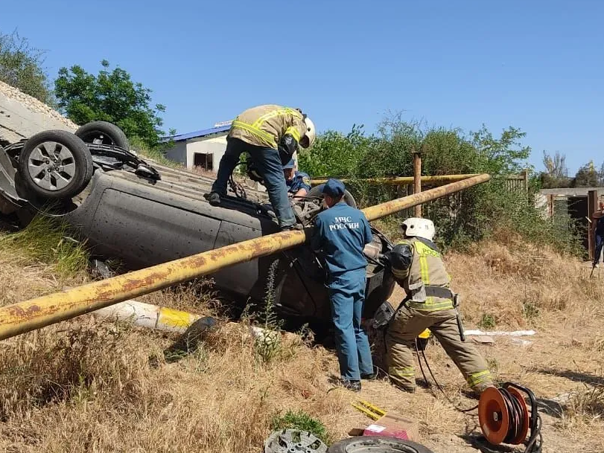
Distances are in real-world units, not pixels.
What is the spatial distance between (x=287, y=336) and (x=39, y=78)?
13460 millimetres

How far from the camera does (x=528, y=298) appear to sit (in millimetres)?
8921

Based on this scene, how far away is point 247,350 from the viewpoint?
15.8 feet

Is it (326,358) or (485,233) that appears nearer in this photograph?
(326,358)

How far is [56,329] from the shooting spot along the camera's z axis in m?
4.22

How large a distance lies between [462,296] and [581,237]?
606 centimetres

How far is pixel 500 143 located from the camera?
40.0ft

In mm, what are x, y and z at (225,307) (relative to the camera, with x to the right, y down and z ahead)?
(-724, 763, 5875)

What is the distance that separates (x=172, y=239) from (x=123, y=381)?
6.75 ft

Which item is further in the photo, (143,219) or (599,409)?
(143,219)

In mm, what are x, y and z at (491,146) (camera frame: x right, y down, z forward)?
(3683, -1550, 12146)

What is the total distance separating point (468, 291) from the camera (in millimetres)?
8898

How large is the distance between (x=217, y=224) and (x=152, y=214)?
671 millimetres

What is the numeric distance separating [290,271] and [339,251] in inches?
22.6

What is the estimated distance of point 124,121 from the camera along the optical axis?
2534 cm

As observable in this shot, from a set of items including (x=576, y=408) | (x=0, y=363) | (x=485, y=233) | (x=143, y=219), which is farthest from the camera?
(x=485, y=233)

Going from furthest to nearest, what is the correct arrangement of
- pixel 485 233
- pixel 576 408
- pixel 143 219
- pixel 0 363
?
1. pixel 485 233
2. pixel 143 219
3. pixel 576 408
4. pixel 0 363

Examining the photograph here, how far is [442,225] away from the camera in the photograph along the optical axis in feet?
36.8

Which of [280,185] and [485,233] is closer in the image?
[280,185]

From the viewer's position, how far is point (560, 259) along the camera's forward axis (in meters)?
11.1

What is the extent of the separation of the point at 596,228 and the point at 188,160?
2358 cm

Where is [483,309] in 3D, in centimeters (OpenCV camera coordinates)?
(239, 108, 828)

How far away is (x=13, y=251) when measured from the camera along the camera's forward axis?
5.58 metres
